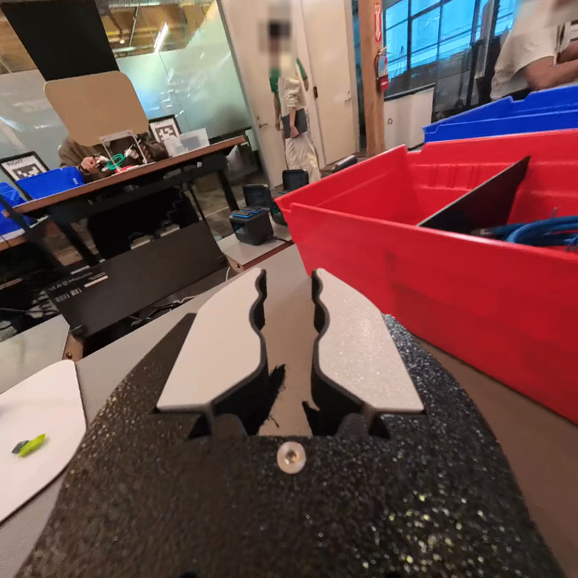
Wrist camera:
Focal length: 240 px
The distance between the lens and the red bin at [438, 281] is 14.6 centimetres.
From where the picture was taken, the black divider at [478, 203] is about 21.1 centimetres away.
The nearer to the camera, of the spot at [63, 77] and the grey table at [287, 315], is the grey table at [287, 315].
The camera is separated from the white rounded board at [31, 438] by 20.7 centimetres.
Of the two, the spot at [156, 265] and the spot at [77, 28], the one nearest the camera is the spot at [156, 265].
